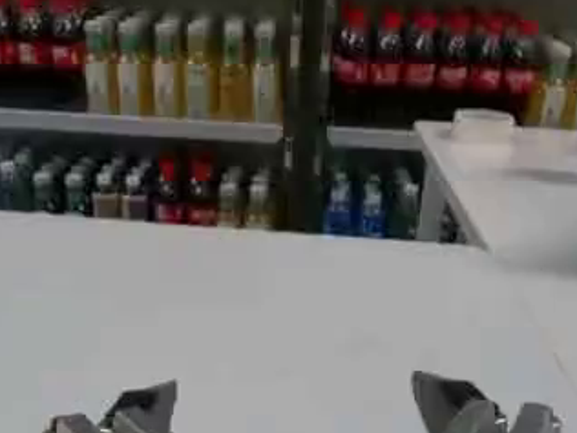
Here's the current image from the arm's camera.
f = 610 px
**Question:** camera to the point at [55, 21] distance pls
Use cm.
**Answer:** Maybe 129 cm.

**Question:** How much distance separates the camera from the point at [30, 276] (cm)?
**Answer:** 49 cm.

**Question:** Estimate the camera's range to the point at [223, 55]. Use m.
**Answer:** Close to 1.31 m.

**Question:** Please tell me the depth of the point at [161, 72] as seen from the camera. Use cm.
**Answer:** Maybe 131 cm.

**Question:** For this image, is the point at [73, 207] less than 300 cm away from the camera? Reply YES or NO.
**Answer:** YES

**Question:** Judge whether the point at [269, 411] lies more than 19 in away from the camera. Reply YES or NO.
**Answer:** NO

